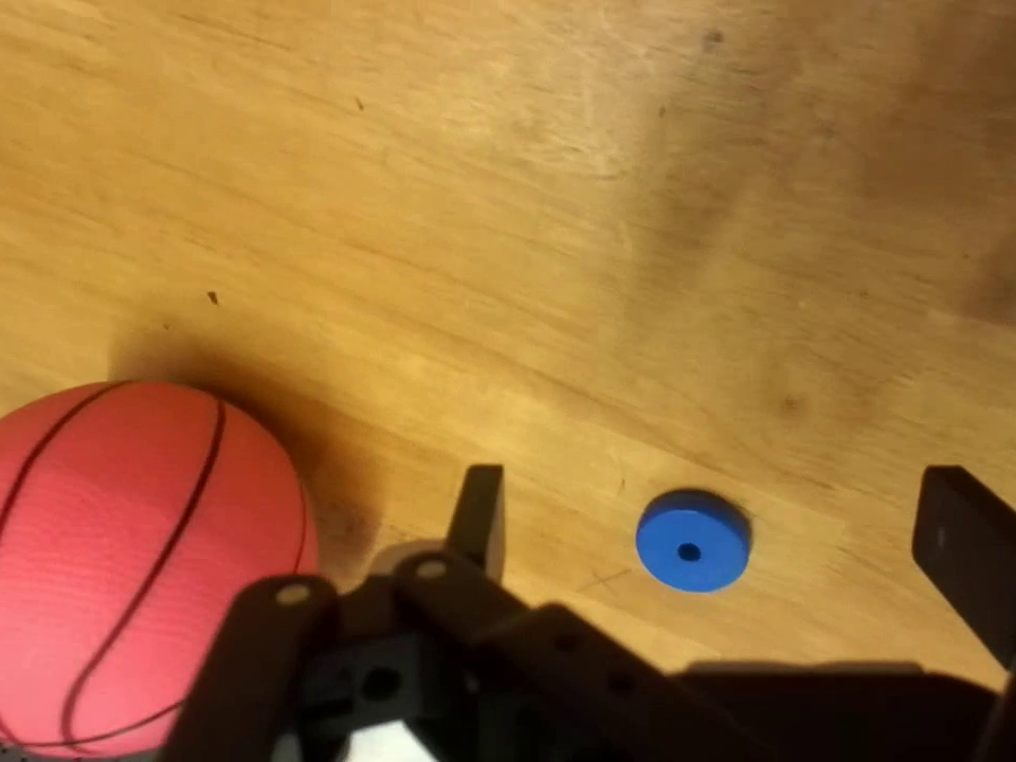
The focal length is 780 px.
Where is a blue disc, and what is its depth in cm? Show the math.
Position in the image: (712, 545)
Opposite edges: (636, 529), (749, 552)
Apparent size = sqrt((749 - 636)^2 + (552 - 529)^2) = 115 px
Actual size ≈ 3.8 cm
Depth = focal length * actual size / apparent size = 780 * 3.8 / 115 = 25.8 cm
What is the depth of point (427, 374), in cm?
26.7
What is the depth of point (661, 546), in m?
0.265
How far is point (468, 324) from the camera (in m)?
0.253
